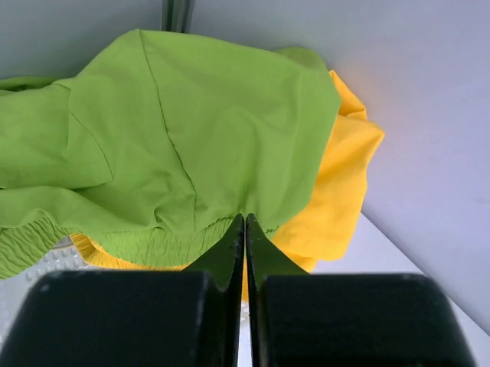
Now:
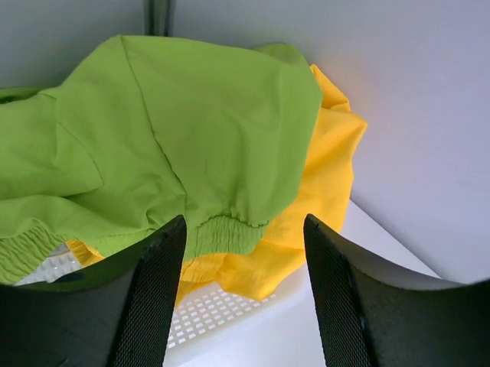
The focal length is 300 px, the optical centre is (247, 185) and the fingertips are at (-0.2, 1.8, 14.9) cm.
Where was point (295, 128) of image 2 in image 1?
[311, 134]
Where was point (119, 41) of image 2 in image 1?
[138, 35]
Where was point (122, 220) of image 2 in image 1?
[129, 217]
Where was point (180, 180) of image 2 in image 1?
[191, 179]
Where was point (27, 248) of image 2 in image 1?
[31, 239]
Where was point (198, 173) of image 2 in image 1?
[209, 173]
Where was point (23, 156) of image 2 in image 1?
[33, 145]
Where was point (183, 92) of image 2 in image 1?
[199, 90]
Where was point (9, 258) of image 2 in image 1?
[12, 248]
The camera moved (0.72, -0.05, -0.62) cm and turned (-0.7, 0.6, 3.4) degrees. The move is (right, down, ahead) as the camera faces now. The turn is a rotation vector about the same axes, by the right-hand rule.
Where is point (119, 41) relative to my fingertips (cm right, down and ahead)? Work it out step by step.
Same point in image 1: (138, 35)
Lens distortion: small
With the camera's turn undone = (138, 35) rotated by (0.7, -0.6, -3.4) degrees = (125, 37)
Parallax in x = 125 − 119 = 6 px, too small to triangulate
Depth ≈ 27.9 cm
Right of the camera ≈ -12.0 cm
Down from the camera ≈ -13.6 cm
Offset = (right, down, depth) − fingertips = (-12.0, -13.6, 27.9) − (-0.2, 1.8, 14.9) = (-11.8, -15.4, 13.0) cm
Between the fingers? no
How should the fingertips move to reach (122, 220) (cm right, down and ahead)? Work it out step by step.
Same point in image 1: (129, 217)
Lens distortion: small
With the camera's turn undone = (129, 217) rotated by (0.7, -0.6, -3.4) degrees = (128, 220)
Parallax in x = 128 − 122 = 6 px, too small to triangulate
Depth ≈ 26.3 cm
Right of the camera = (x − centre x) × depth / focal length = (122 − 247) × 26.3 / 300 = -11.0 cm
Down from the camera = (y − centre y) × depth / focal length = (220 − 185) × 26.3 / 300 = 3.1 cm
Offset = (right, down, depth) − fingertips = (-11.0, 3.1, 26.3) − (-0.2, 1.8, 14.9) = (-10.8, 1.3, 11.4) cm
Between the fingers? no
